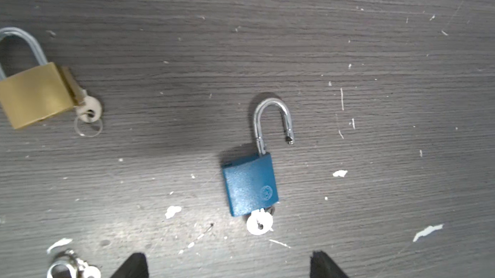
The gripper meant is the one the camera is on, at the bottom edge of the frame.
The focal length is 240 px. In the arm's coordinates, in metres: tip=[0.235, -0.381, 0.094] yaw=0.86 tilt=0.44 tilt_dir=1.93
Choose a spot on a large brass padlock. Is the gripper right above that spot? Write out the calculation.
Large brass padlock: at (40, 92)
Spot straight below the gripper: (197, 196)
Offset right in the image ~ -0.092 m
Offset up in the image ~ 0.069 m
Image right, in the arm's axes = (cos(yaw), sin(yaw)) = (cos(0.86), sin(0.86)) = (0.652, 0.758)
Image up, in the arm's axes = (-sin(yaw), cos(yaw)) = (-0.758, 0.652)
Move = offset right * image right + offset up * image up = -0.092 * (0.652, 0.758) + 0.069 * (-0.758, 0.652) = (-0.112, -0.025) m
Target = tip + move = (0.235, -0.381) + (-0.112, -0.025) = (0.123, -0.406) m
Length of the move = sqrt((-0.112)**2 + (-0.025)**2) = 0.115 m
Lined up (within 0.02 m)? 0.115 >= 0.02, so no
